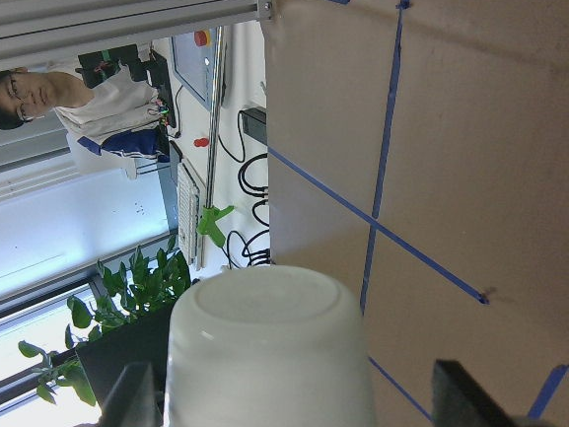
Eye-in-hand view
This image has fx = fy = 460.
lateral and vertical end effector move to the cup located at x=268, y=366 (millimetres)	left by 8, up by 24
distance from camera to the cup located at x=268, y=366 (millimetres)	113
